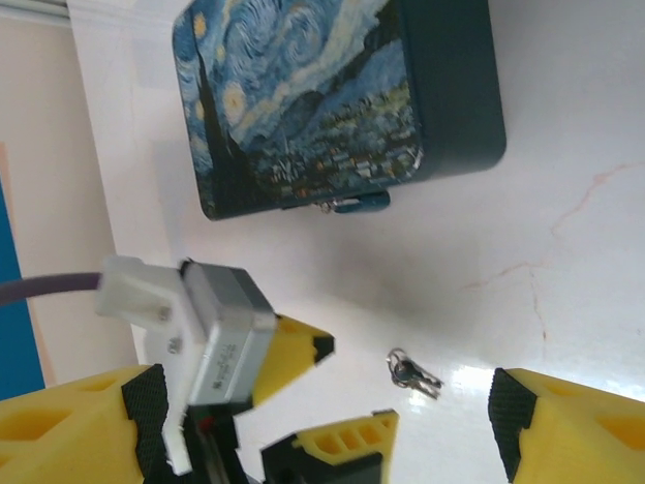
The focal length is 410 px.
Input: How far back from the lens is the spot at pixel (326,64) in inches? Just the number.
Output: 7
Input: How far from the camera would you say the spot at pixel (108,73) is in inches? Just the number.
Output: 23
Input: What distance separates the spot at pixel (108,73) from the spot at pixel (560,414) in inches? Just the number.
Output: 26
